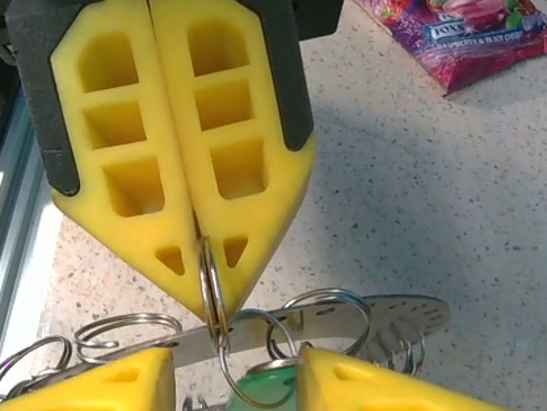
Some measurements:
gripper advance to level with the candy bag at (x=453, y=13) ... 36 centimetres
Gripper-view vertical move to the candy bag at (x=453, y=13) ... up
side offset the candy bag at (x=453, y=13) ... right: 18 centimetres
